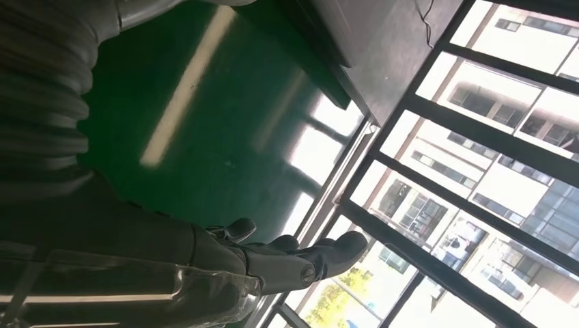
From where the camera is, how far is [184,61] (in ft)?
0.835

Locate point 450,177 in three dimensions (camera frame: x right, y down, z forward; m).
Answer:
(1.137, 0.067, 2.052)

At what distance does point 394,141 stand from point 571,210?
115.4 cm

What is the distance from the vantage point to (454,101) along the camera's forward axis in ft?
6.782

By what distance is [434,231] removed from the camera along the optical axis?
2.076m

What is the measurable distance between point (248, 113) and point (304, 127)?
13.2cm

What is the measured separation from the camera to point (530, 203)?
1896 mm

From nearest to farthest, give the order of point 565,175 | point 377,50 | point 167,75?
point 167,75
point 377,50
point 565,175

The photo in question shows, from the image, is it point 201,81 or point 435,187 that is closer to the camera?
point 201,81

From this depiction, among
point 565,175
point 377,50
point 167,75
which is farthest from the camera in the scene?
point 565,175

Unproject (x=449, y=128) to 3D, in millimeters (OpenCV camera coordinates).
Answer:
(1084, -262, 1964)

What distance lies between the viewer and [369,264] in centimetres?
225.2

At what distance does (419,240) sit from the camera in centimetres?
210.9

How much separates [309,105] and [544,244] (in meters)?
2.190

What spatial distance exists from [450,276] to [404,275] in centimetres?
30.8

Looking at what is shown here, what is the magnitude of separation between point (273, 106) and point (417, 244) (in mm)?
2023

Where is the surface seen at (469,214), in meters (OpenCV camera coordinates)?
(1.245, 0.324, 2.005)

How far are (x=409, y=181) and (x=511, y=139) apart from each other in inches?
26.54

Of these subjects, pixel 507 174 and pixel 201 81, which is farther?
pixel 507 174

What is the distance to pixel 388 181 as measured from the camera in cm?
219.6

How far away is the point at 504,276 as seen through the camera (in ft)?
6.415

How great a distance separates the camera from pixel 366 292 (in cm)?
226.6

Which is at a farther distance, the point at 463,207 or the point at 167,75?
the point at 463,207
